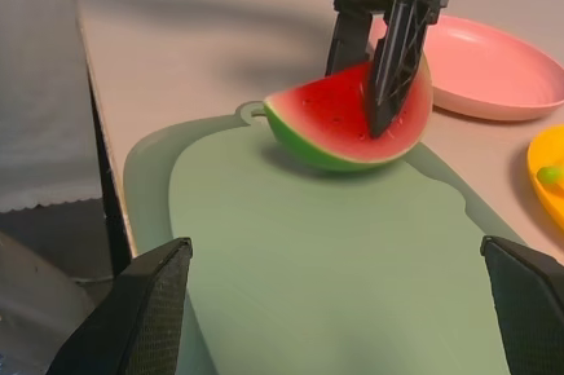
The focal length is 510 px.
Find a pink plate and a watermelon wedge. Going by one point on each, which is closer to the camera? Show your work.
Pink plate: pixel (493, 76), depth ≈ 47.0 cm
Watermelon wedge: pixel (316, 118), depth ≈ 30.4 cm
Comparison: 30.4 < 47.0
Answer: watermelon wedge
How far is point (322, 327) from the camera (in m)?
0.246
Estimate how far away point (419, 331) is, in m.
0.251
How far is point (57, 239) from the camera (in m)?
1.221
